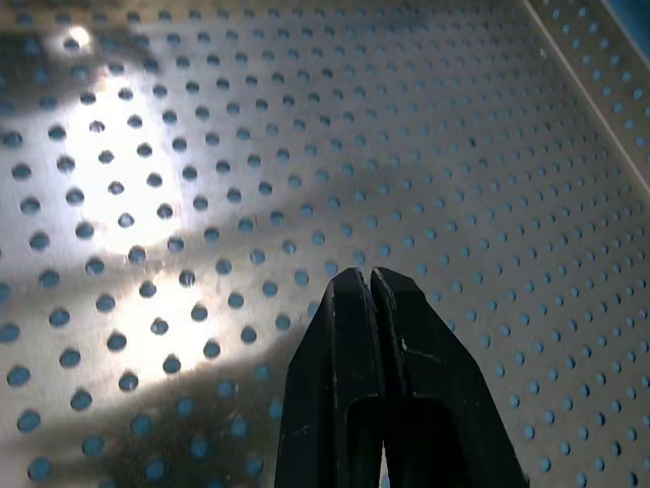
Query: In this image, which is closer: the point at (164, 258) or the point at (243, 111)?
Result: It's the point at (164, 258).
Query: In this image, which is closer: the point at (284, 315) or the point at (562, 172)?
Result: It's the point at (284, 315).
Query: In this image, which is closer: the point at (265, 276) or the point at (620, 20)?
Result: It's the point at (265, 276).
